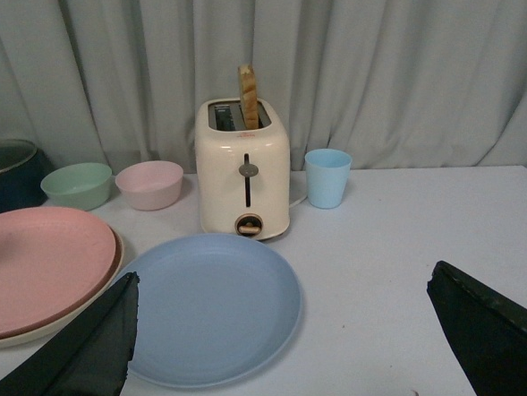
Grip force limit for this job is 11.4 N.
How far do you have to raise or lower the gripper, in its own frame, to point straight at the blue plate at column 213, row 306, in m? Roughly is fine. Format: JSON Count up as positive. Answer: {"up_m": -0.26}
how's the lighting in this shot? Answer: The lighting is soft and even, and the tabletop items are clearly visible.
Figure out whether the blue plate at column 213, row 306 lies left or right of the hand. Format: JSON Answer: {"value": "left"}
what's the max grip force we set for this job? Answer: The grip force limit is 11.4 N.
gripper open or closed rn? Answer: Open
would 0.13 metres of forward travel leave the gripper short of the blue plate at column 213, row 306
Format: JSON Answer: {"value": true}
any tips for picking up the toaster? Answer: Grip it gently around the body and keep it upright so the bread doesn't fall out.
